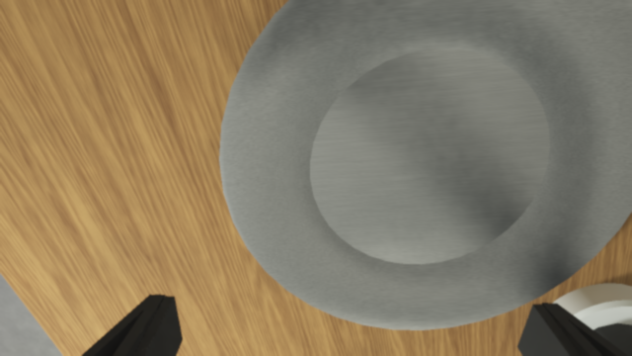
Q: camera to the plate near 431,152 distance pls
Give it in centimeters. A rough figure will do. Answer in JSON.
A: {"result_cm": 22}
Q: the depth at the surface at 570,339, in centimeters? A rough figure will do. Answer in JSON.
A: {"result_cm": 8}
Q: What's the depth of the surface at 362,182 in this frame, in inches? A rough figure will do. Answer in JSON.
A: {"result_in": 9}
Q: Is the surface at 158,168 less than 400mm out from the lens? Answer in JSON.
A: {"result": true}
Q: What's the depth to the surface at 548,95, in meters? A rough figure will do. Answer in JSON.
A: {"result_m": 0.21}
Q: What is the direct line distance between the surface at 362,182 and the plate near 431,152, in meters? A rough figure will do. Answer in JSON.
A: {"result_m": 0.05}
